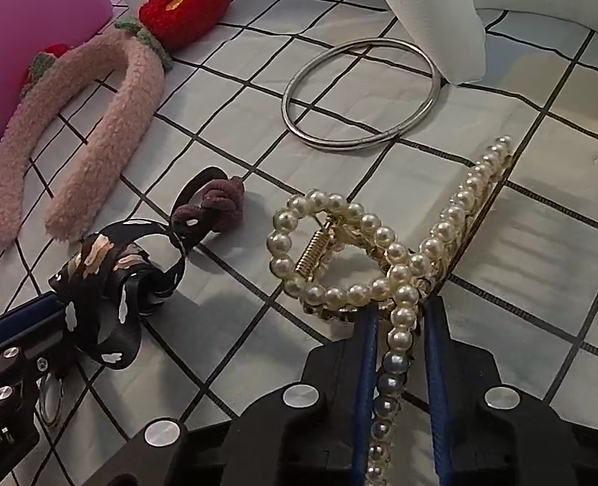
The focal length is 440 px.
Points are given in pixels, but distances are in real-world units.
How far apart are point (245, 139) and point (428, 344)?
0.133 meters

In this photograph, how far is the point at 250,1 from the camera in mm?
271

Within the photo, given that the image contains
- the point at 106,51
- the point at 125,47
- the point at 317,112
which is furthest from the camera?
the point at 106,51

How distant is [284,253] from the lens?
0.406 ft

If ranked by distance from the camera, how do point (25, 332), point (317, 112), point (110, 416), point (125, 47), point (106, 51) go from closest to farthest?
point (25, 332), point (110, 416), point (317, 112), point (125, 47), point (106, 51)

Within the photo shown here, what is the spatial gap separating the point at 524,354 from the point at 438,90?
4.46 inches

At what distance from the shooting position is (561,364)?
107 mm

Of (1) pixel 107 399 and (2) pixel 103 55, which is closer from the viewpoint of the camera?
(1) pixel 107 399

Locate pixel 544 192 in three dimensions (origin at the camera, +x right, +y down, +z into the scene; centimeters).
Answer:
(8.2, -1.7, 13.2)

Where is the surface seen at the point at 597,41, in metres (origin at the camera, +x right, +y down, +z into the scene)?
(0.135, -0.094, 0.155)

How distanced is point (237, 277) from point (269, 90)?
0.098 metres

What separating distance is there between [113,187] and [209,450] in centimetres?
17.7

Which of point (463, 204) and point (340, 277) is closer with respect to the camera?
point (463, 204)

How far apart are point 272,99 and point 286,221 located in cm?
10.4

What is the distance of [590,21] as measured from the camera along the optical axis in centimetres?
15.7

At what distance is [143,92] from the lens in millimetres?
224

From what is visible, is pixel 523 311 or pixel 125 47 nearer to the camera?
pixel 523 311

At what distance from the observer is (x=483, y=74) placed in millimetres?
164

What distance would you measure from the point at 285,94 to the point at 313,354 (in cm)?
13.9

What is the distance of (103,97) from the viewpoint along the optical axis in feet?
0.919

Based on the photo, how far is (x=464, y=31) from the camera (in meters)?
0.148

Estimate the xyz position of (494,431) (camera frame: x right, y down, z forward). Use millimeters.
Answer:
(34, 36, 70)

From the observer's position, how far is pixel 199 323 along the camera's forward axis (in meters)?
0.161
